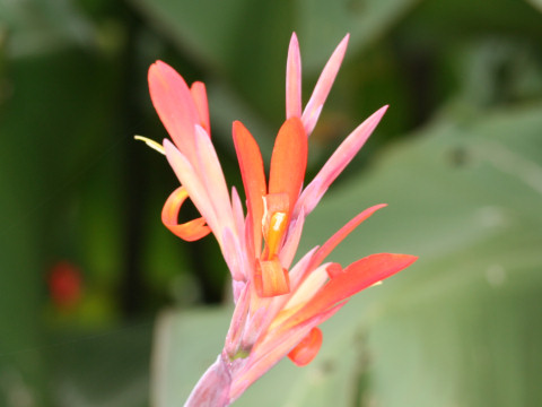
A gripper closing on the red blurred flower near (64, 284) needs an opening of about 4 centimetres.
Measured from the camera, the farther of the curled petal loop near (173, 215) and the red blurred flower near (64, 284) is the red blurred flower.
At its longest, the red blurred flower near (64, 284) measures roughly 5 centimetres.
